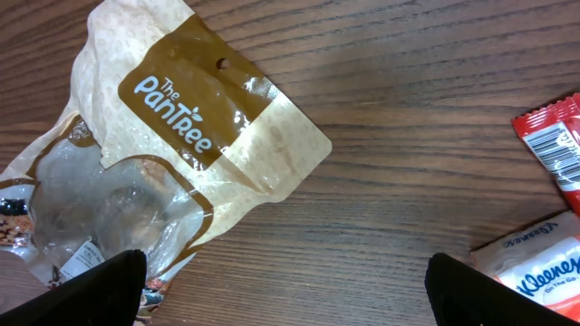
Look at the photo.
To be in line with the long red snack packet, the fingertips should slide 5 inches right.
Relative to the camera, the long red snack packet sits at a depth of 5 inches.
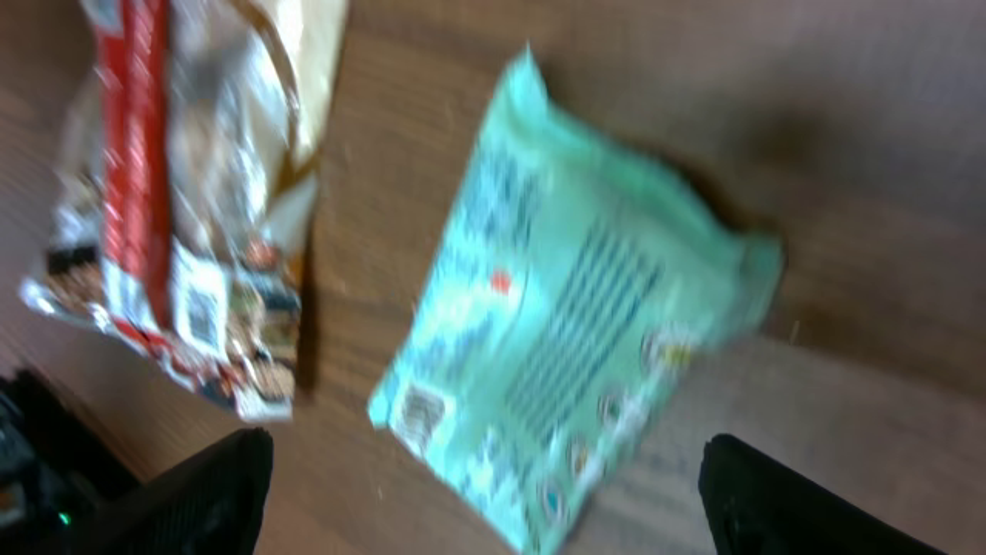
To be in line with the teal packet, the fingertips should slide 1 inch right.
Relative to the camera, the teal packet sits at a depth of 4 inches.
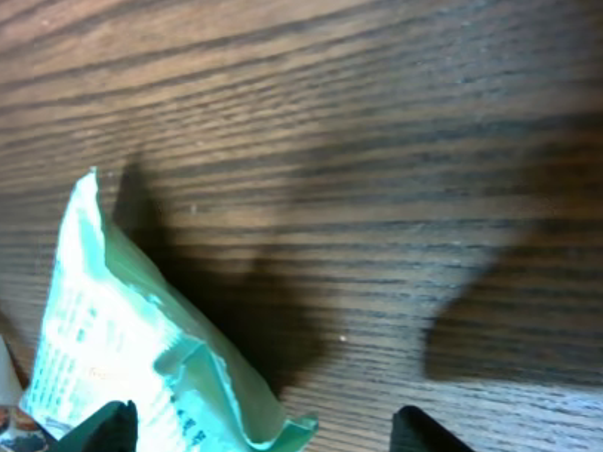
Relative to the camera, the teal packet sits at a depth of 4 inches.
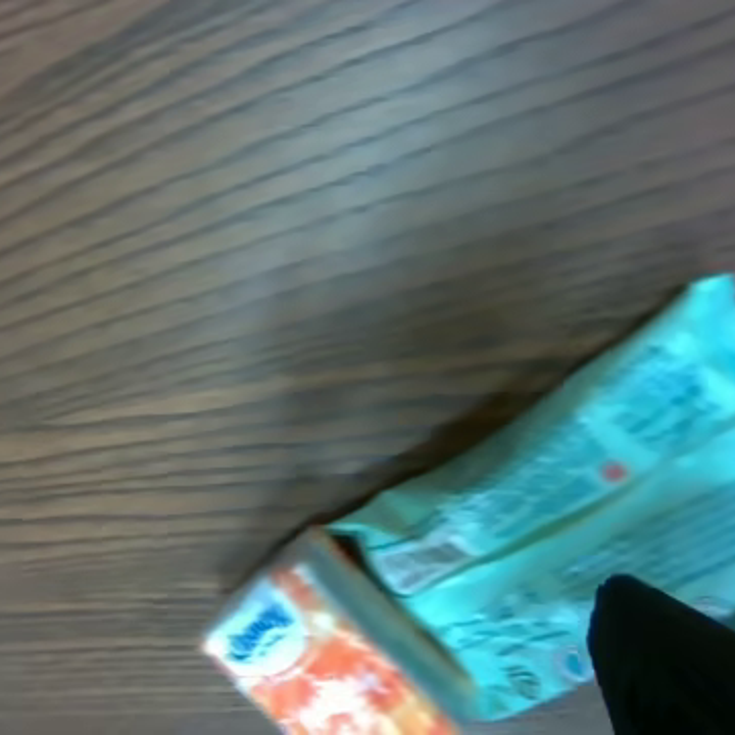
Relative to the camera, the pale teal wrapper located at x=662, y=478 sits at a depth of 7 inches.
